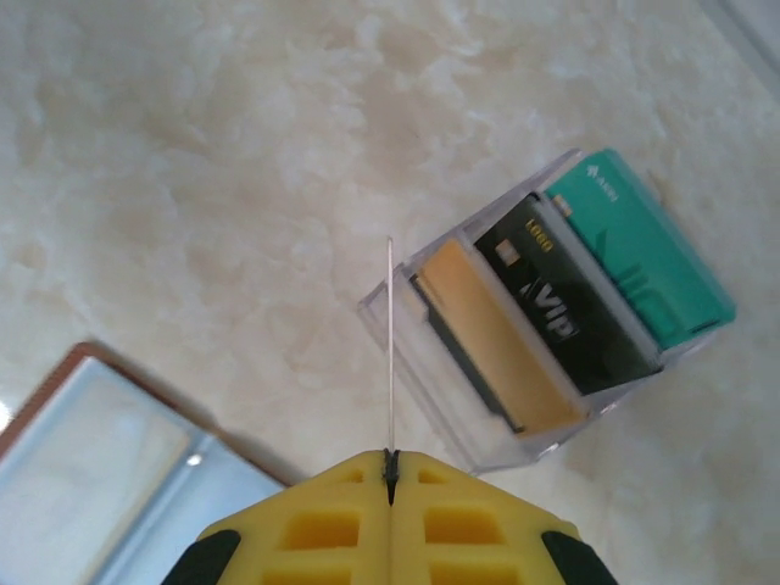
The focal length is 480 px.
If arms enter from the left and right edges of the photo and the nearer arm always does the grasp, should the left arm take the teal card seen at (641, 261)?
No.
In an upside-down mirrored copy of this picture, flipped only top to bottom, which half holds the teal card seen at (641, 261): right or left?
Right.
Which half of the photo should I crop off to keep the black card seen at (567, 306), left or right?
Left.
Which side of the image centre has room free of the black card seen at (567, 306), right or left?
Left.
